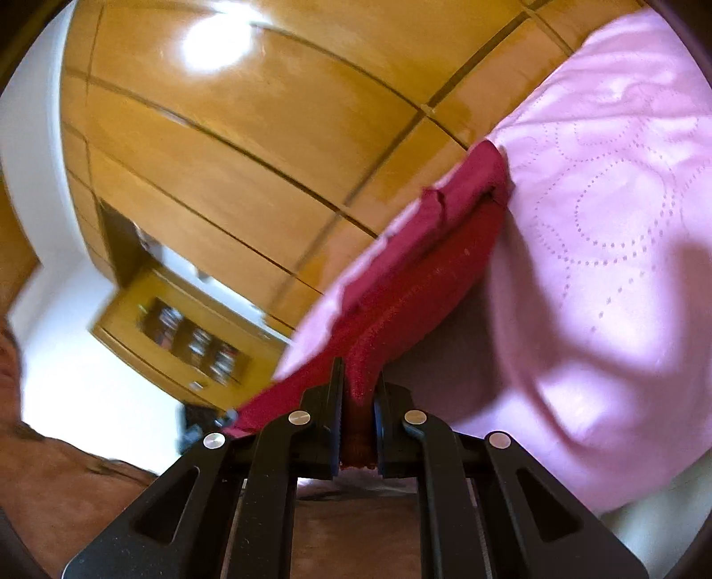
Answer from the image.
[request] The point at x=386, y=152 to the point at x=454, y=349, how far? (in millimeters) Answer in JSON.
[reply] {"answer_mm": 557}
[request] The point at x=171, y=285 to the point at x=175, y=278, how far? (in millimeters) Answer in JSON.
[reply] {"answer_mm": 92}
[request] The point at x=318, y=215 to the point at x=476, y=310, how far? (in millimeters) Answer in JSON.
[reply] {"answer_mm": 679}
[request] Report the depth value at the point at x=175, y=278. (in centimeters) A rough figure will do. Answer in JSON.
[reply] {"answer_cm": 238}
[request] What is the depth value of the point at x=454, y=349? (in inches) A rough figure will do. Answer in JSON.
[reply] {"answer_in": 10}
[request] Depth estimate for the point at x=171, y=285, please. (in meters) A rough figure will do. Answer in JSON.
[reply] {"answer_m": 2.33}
